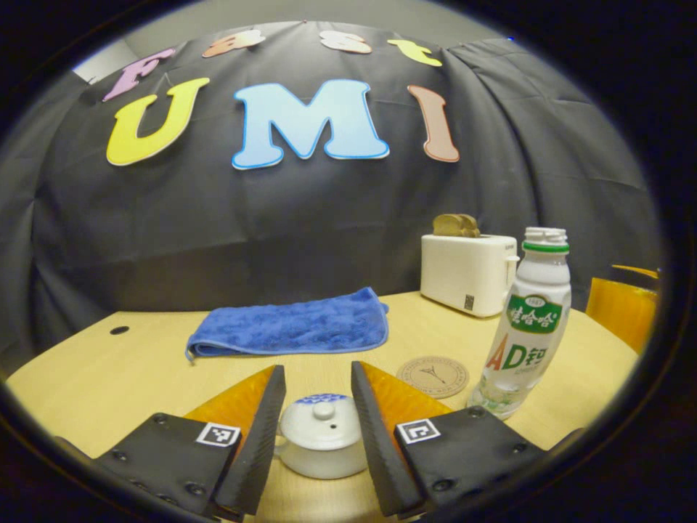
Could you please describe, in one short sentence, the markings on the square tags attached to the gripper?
The tags have black-and-white, blocky square patterns.
Which of the spot at pixel (478, 142) and the spot at pixel (182, 122) is at the front, depth-wise?
The spot at pixel (182, 122)
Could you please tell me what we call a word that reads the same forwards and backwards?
A palindrome
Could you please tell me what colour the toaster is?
White
Find the distance between the wooden table at (151, 371) and the camera. A rough figure will do.
0.23 m
Estimate the true distance between the spot at pixel (340, 389) and the spot at pixel (208, 358). A rough figure will do.
0.23 m
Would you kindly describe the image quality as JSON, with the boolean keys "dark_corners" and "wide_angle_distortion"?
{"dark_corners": true, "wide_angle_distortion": true}
Estimate the camera's range to the spot at pixel (208, 358). A rough figure will do.
0.31 m
